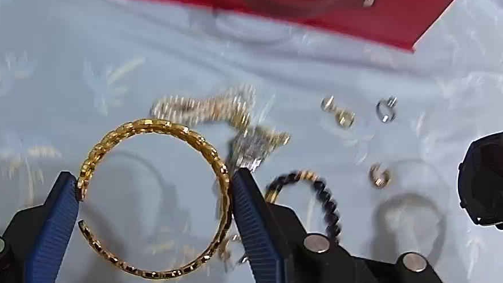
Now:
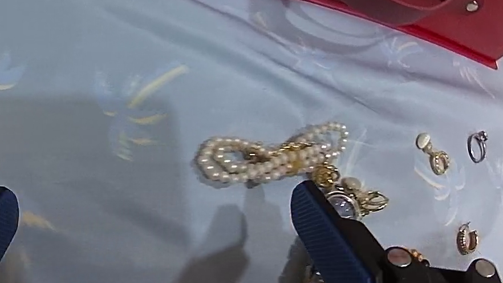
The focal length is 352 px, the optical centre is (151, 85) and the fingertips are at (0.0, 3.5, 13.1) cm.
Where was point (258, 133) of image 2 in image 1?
[191, 93]
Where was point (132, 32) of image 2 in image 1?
[108, 39]
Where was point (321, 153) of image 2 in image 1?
[234, 104]
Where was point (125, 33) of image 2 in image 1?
[103, 40]
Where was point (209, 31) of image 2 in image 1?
[159, 35]
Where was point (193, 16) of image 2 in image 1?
[148, 27]
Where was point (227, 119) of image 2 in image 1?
[170, 87]
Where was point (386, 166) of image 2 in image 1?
[294, 119]
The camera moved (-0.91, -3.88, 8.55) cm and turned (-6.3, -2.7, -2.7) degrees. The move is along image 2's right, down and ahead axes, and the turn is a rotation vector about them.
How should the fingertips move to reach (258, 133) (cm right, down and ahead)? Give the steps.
Match in image 1: (191, 93)
Lens distortion: small
With the camera's turn undone = (191, 93) rotated by (6.3, 2.7, 2.7) degrees = (209, 56)
Shift in y = 56 - 133 = -77 px
Pixels from centre = 56 - 85 = -29 px
Depth = (focal length · move down - pixels from centre · move ahead) / shift = (352 · (-3.88) - (-29) · 8.55) / (-77) = (-1365.76 - (-247.95)) / (-77) = -1117.81 / (-77) = 14.5 cm
Right of the camera ≈ 4.6 cm
Down from the camera ≈ 2.1 cm
From the fingertips = (right, down, depth) - fingertips = (4.6, 2.1, 14.5) - (0.0, 3.5, 13.1) = (4.6, -1.4, 1.4) cm
If I closed now, would that point be between the fingertips? no
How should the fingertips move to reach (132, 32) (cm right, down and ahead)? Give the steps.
Match in image 1: (108, 39)
Lens distortion: small
With the camera's turn undone = (108, 39) rotated by (6.3, 2.7, 2.7) degrees = (127, -2)
Shift in y = -2 - 32 = -34 px
Pixels from centre = -2 - 85 = -87 px
Depth = (focal length · move down - pixels from centre · move ahead) / shift = (352 · (-3.88) - (-87) · 8.55) / (-34) = (-1365.76 - (-743.85)) / (-34) = -621.91 / (-34) = 18.3 cm
Right of the camera = (x - centre x) · depth / focal length = (132 - 151) · 18.3 / 352 = -1.0 cm
Down from the camera = (y - centre y) · depth / focal length = (32 - 85) · 18.3 / 352 = -2.8 cm
From the fingertips = (right, down, depth) - fingertips = (-1.0, -2.8, 18.3) - (0.0, 3.5, 13.1) = (-1.0, -6.3, 5.2) cm
If I closed now, would that point be between the fingertips? no
